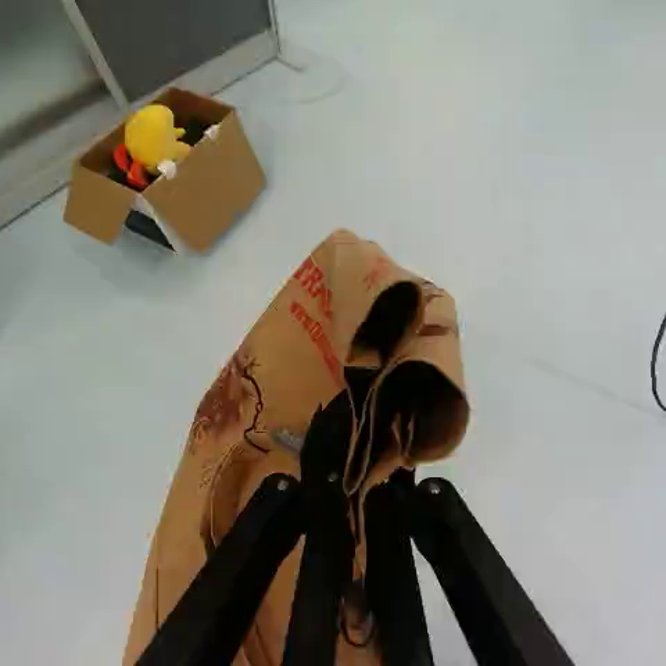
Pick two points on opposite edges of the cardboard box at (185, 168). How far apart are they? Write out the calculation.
Actual size ≈ 59.1 cm
Edges: (97, 239), (241, 124)
Apparent size = sqrt((241 - 97)^2 + (239 - 124)^2) = 184 px
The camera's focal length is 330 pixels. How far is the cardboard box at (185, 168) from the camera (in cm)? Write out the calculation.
Depth = focal length * actual size / apparent size = 330 * 59.1 / 184 = 106.0 cm
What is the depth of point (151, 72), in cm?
137.8
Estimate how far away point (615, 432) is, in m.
0.962
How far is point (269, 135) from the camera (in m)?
1.536
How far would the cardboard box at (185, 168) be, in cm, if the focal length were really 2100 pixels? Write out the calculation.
Depth = focal length * actual size / apparent size = 2100 * 59.1 / 184 = 674.5 cm
